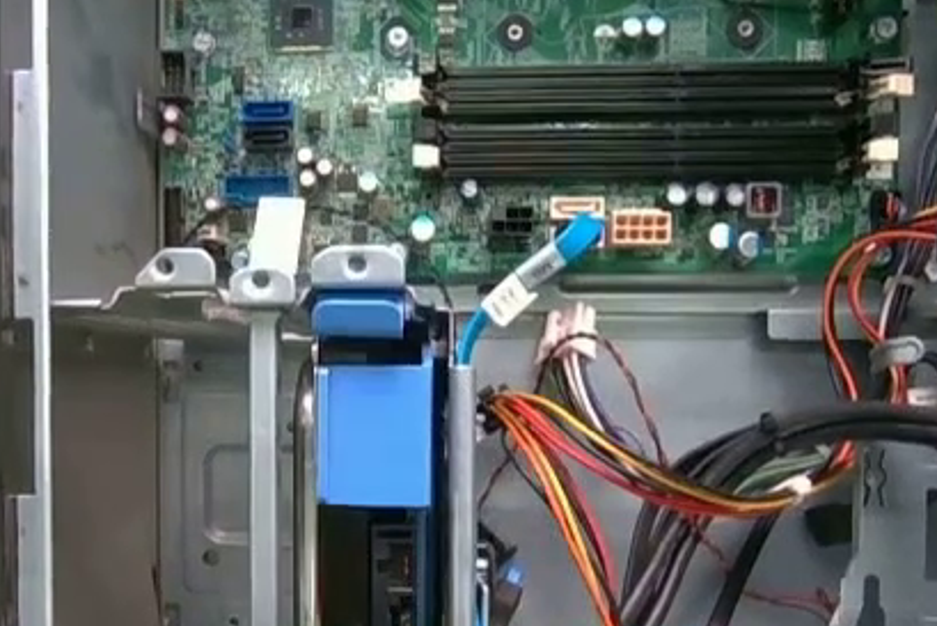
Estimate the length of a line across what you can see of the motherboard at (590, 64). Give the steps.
Physical size ≈ 23.9 cm
Opposite edges: (163, 64), (899, 64)
Size in pixels = 899 - 163 = 736 px
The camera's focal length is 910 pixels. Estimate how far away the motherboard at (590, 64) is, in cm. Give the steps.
Depth = focal length × physical size / size in pixels = 910 × 23.9 / 736 = 29.6 cm
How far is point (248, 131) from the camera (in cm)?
30.8
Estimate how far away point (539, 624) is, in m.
0.324
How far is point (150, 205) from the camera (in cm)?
31.2
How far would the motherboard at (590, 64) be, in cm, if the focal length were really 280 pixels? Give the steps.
Depth = focal length × physical size / size in pixels = 280 × 23.9 / 736 = 9.1 cm
